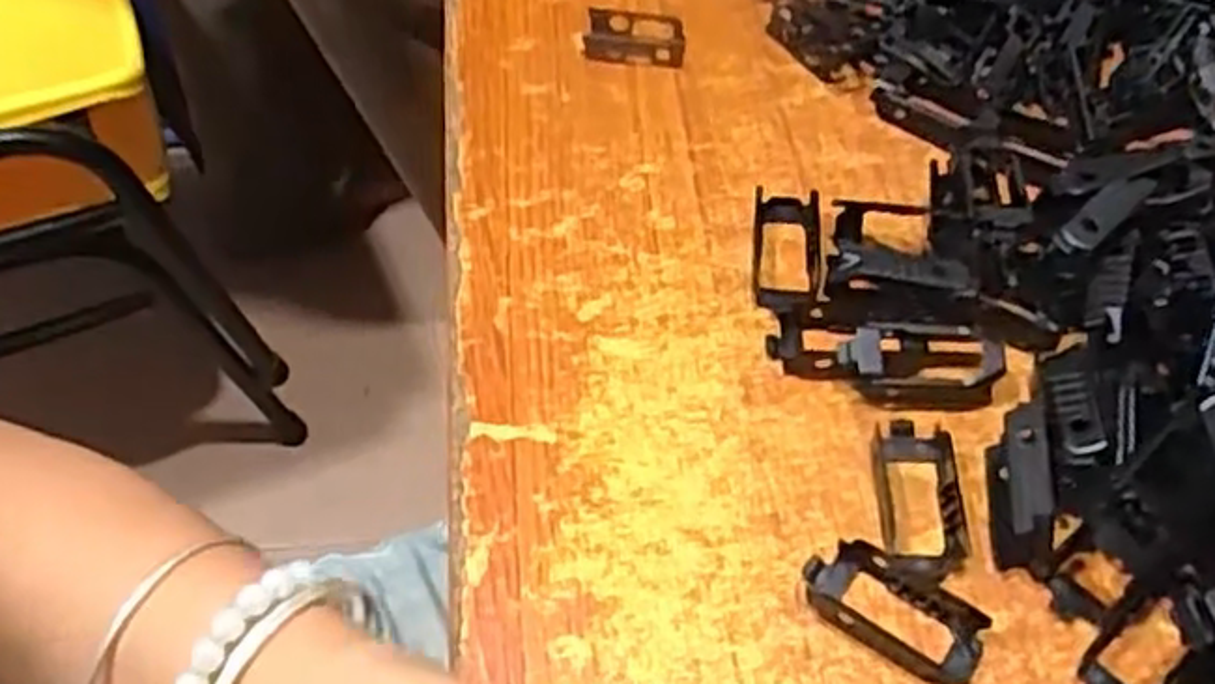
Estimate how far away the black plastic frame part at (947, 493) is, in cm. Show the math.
Edges: (909, 419), (933, 580)
True size ≈ 4.8 cm
Size in the image = √((933 - 909)² + (580 - 419)²) = 163 px
Focal length ≈ 1170 px
Depth = focal length · true size / size in the image = 1170 · 4.8 / 163 = 34.5 cm
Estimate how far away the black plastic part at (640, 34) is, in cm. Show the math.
Edges: (582, 35), (686, 45)
True size ≈ 4.2 cm
Size in the image = √((686 - 582)² + (45 - 35)²) = 104 px
Depth = focal length · true size / size in the image = 1170 · 4.2 / 104 = 47.2 cm
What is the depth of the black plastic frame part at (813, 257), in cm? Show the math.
Edges: (784, 196), (783, 312)
True size ≈ 4.0 cm
Size in the image = √((784 - 783)² + (312 - 196)²) = 116 px
Depth = focal length · true size / size in the image = 1170 · 4.0 / 116 = 40.3 cm
